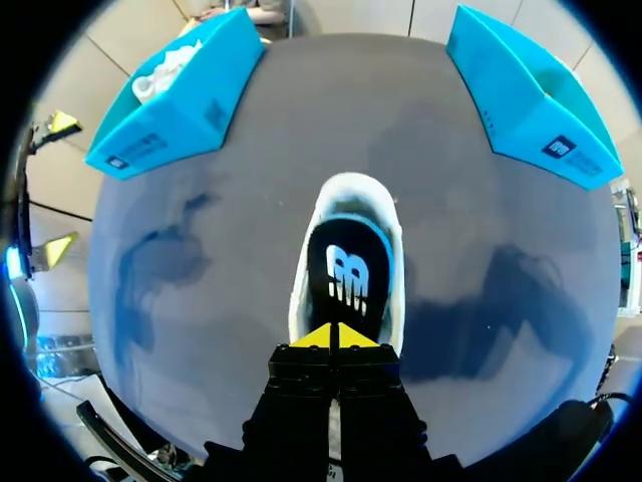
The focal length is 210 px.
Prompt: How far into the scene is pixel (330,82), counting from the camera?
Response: 26.2 centimetres

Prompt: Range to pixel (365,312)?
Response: 13.9 centimetres

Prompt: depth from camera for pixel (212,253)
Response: 24.4 centimetres

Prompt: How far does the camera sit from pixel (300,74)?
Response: 27.1 centimetres

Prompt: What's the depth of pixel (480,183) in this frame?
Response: 22.1 centimetres

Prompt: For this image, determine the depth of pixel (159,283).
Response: 24.9 centimetres

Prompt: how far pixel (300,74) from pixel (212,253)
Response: 32.2 centimetres

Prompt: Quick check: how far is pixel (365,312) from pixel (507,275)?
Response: 21.1 centimetres

